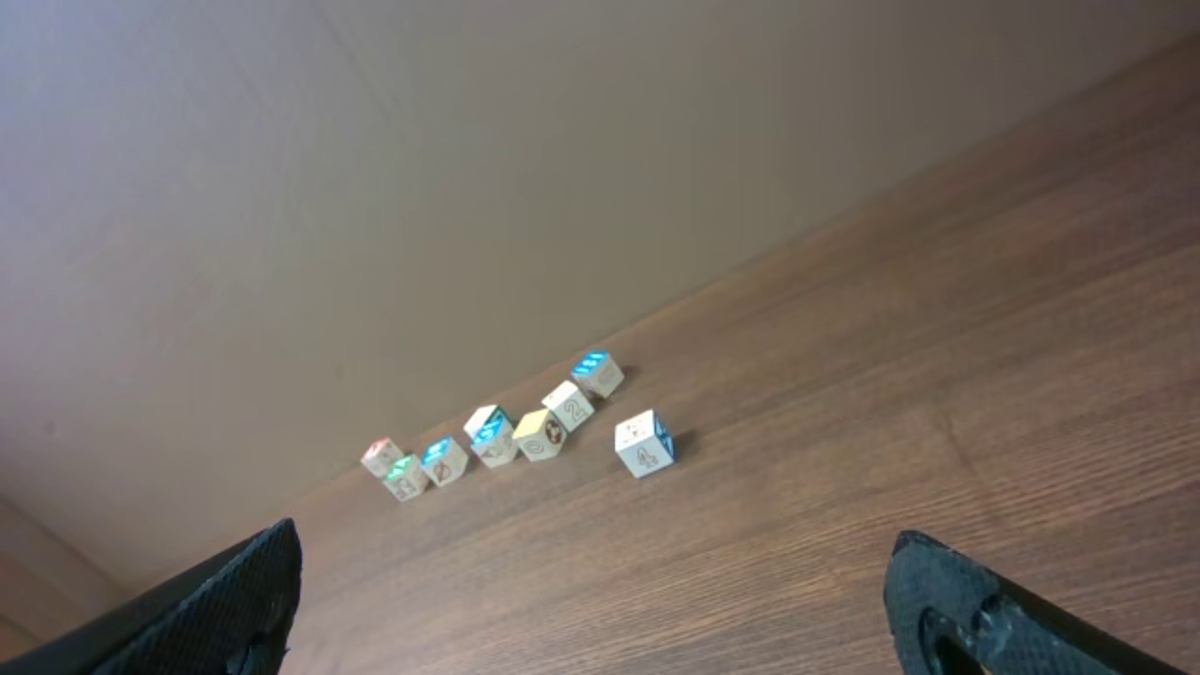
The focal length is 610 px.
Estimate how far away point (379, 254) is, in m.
0.635
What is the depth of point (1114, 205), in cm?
37.8
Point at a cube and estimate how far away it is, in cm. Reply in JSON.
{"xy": [644, 439], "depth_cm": 40.8}
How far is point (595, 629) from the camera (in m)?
0.336
